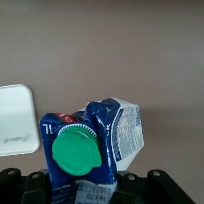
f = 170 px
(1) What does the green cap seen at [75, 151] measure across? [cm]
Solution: 2.8
